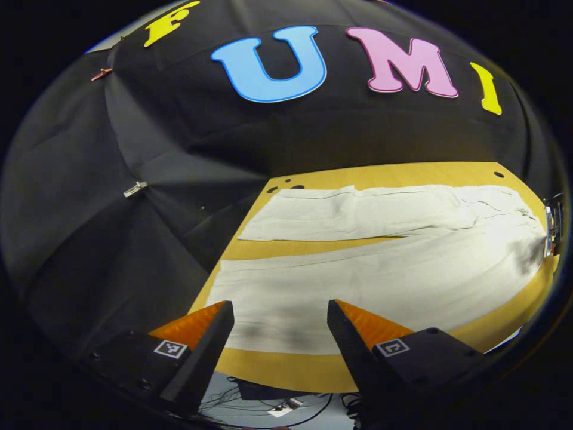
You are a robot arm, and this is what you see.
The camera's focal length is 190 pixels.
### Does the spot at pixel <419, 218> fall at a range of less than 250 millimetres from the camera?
No.

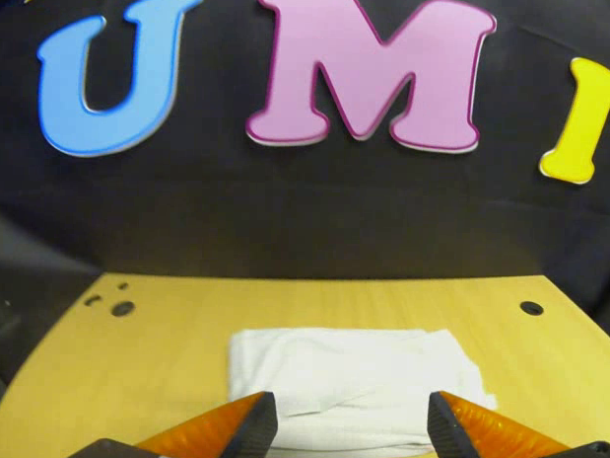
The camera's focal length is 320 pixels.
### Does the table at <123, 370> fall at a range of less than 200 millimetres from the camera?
No.

